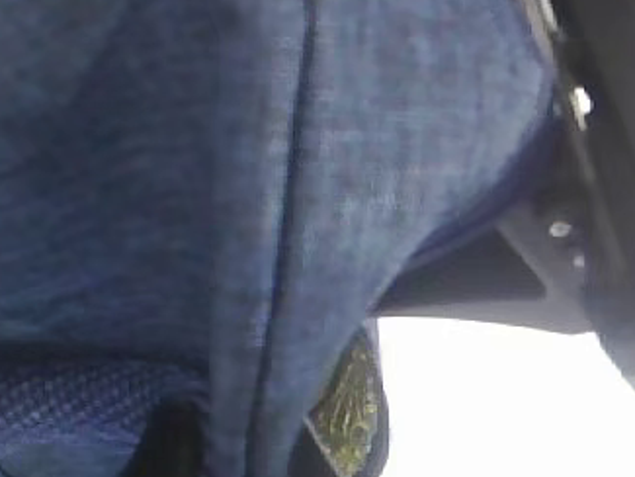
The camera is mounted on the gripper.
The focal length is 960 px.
Prompt: What's the camera's distance to the surface at (180, 458)? Round it.
Response: 0.10 meters.

Prompt: which one is more distant the surface at (239, 442) or the surface at (419, 397)
Response: The surface at (419, 397).

Prompt: At what distance from the camera does the surface at (305, 466) appear? Round it.
Response: 0.10 meters.

Prompt: Between the surface at (630, 474) and the surface at (438, 468), what's the distance? Round it.
Response: 0.09 meters.

Prompt: Camera-to-surface at (438, 468) range? Round it.
Response: 0.37 meters.

Prompt: What is the depth value of the surface at (630, 474)? Round it.
Response: 0.41 meters.

Prompt: distance between the surface at (415, 464) and the surface at (239, 442)? Round it.
Response: 0.27 meters.

